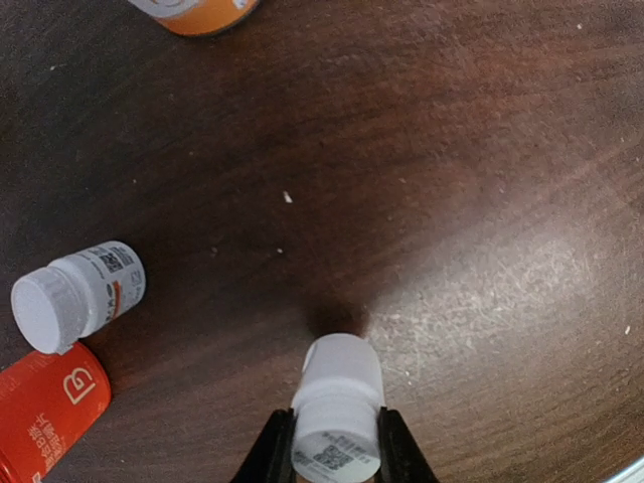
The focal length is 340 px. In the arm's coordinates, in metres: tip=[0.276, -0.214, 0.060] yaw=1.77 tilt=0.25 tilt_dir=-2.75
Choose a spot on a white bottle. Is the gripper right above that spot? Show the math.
White bottle: pixel (63, 301)
Spot straight below the gripper: (334, 427)
Error right in the image ≈ -0.092 m
Error up in the image ≈ 0.036 m
Image right, in the arm's axes = (cos(yaw), sin(yaw)) = (cos(1.77), sin(1.77)) = (-0.198, 0.980)
Image up, in the arm's axes = (-sin(yaw), cos(yaw)) = (-0.980, -0.198)
Move = error right · image right + error up · image up = -0.092 · (-0.198, 0.980) + 0.036 · (-0.980, -0.198) = (-0.017, -0.097) m
Goal = tip + move = (0.276, -0.214) + (-0.017, -0.097) = (0.259, -0.311) m
Distance to move = √((-0.017)² + (-0.097)²) = 0.098 m
Lined up (within 0.02 m)? 0.098 ≥ 0.02, so no
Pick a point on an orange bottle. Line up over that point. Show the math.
Orange bottle: pixel (54, 396)
Spot straight below the gripper: (334, 427)
Error right in the image ≈ -0.135 m
Error up in the image ≈ -0.022 m (measured in the arm's xy plane; from this camera angle, the point appears above the landing spot)
Image right, in the arm's axes = (cos(yaw), sin(yaw)) = (cos(1.77), sin(1.77)) = (-0.198, 0.980)
Image up, in the arm's axes = (-sin(yaw), cos(yaw)) = (-0.980, -0.198)
Move = error right · image right + error up · image up = -0.135 · (-0.198, 0.980) + (-0.022) · (-0.980, -0.198) = (0.048, -0.128) m
Goal = tip + move = (0.276, -0.214) + (0.048, -0.128) = (0.324, -0.342) m
Distance to move = √(0.048² + (-0.128)²) = 0.137 m
Lined up before moving (within 0.02 m)? 0.137 ≥ 0.02, so no
